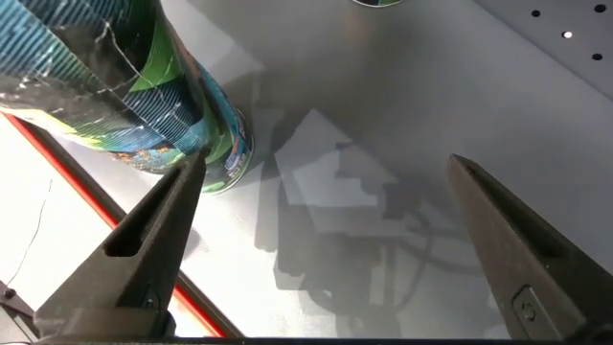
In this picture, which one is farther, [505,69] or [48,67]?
[505,69]

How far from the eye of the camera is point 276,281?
0.676 feet

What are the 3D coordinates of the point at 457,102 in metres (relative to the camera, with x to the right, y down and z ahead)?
(0.115, -0.053, 0.235)

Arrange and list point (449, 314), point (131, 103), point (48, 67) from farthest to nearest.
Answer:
1. point (449, 314)
2. point (131, 103)
3. point (48, 67)

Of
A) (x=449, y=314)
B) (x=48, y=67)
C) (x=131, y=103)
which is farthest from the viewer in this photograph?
(x=449, y=314)

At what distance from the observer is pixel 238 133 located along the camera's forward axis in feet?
0.624

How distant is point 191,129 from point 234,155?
2.27 inches

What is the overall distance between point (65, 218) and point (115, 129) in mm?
154

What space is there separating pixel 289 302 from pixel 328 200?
0.235ft

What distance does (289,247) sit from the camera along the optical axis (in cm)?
21.1

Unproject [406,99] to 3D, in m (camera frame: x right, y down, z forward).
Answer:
(0.077, -0.055, 0.236)

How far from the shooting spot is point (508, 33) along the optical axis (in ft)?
0.797

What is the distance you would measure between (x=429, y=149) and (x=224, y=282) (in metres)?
0.171

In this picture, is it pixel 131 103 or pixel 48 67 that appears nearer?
pixel 48 67

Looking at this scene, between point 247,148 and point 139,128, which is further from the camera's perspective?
point 247,148

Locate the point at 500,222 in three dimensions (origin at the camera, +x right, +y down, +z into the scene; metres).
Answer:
(0.057, 0.015, 0.090)

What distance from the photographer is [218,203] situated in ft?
0.713

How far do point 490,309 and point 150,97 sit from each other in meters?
0.232

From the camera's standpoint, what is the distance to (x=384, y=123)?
0.233 m

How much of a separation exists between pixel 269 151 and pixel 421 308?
0.148 metres

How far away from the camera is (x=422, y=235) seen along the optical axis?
0.706ft

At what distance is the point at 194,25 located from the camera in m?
0.247

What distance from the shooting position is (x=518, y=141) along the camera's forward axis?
0.229m
